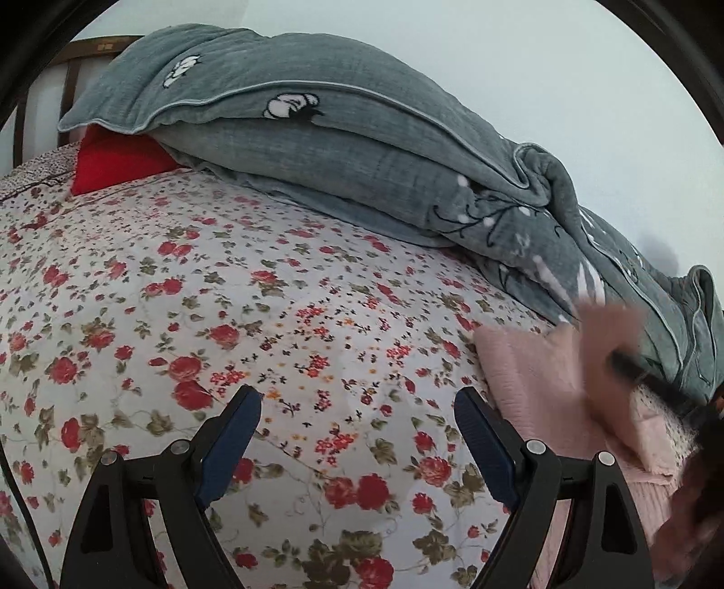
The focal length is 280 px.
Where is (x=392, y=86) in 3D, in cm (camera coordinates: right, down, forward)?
(4.5, -29.9, 27.2)

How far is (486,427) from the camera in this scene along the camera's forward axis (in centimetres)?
8.1

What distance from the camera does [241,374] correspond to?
0.154 metres

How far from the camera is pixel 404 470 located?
0.134 metres

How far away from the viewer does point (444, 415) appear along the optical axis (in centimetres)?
17.5

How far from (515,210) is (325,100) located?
0.944ft

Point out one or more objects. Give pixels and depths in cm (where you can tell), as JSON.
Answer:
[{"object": "red pillow", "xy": [118, 157]}, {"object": "flowered bedsheet", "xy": [225, 295], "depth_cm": 20.2}, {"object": "gray quilt", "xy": [317, 148], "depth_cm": 30.9}, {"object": "wall", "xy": [498, 68]}, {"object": "wooden headboard", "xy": [69, 94]}]

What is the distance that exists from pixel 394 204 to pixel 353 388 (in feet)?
0.875

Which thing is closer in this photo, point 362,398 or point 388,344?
point 362,398

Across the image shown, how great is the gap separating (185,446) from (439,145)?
14.76 inches

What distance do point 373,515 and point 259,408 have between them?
3.01 inches

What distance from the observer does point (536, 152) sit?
32.7cm

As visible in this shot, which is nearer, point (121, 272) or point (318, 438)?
point (318, 438)

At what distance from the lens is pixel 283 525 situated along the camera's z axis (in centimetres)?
9.5

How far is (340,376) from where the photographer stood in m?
0.177

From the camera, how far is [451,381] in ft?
0.667

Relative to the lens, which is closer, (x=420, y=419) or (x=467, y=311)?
(x=420, y=419)

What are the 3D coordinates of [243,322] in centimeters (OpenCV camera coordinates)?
(-8.1, 0.5, 18.7)
